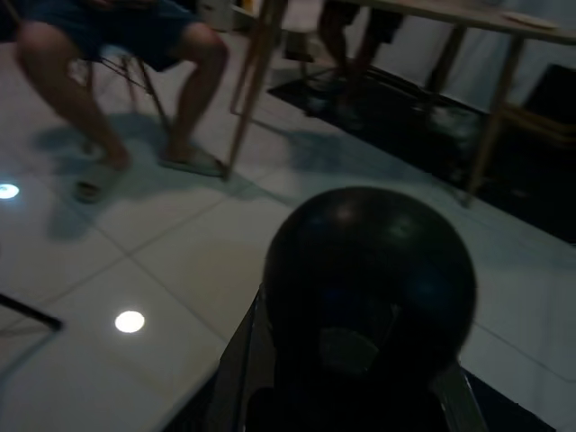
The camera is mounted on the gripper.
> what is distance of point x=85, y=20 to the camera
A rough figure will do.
approximately 103 centimeters
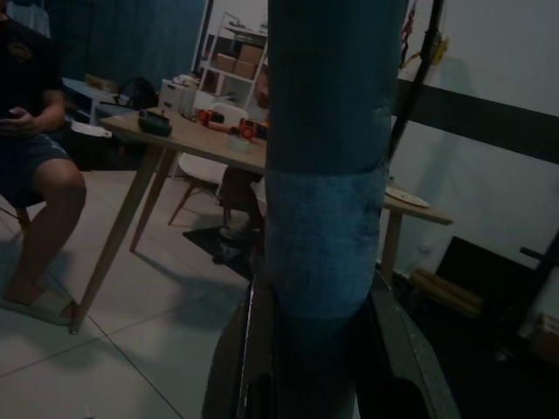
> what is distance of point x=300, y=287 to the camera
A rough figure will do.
approximately 7 centimeters
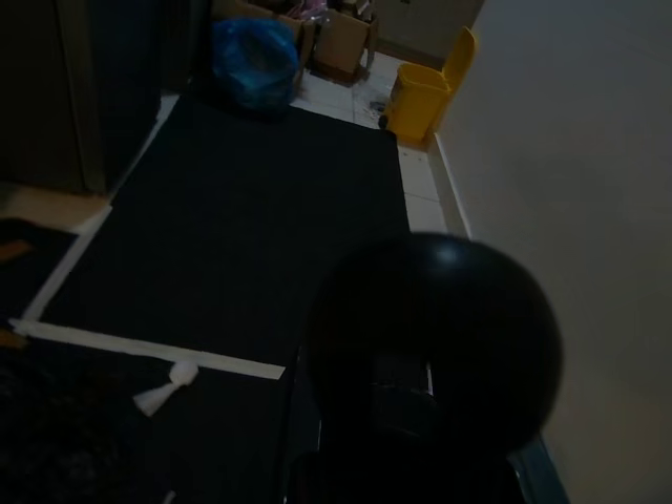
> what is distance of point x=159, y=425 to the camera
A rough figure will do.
approximately 82 centimeters
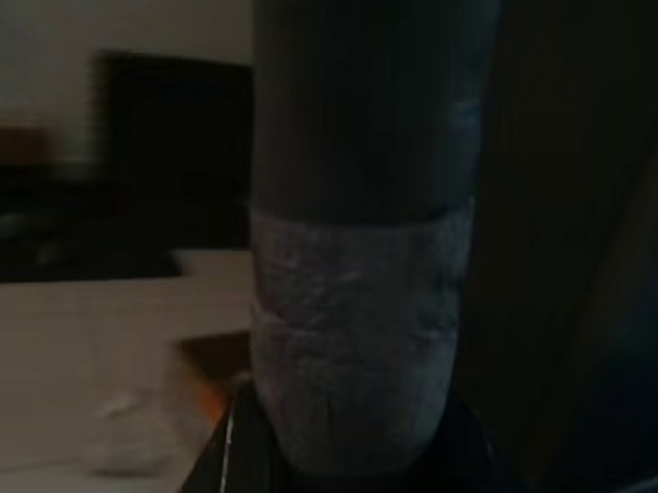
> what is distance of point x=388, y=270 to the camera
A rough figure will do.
approximately 6 centimeters
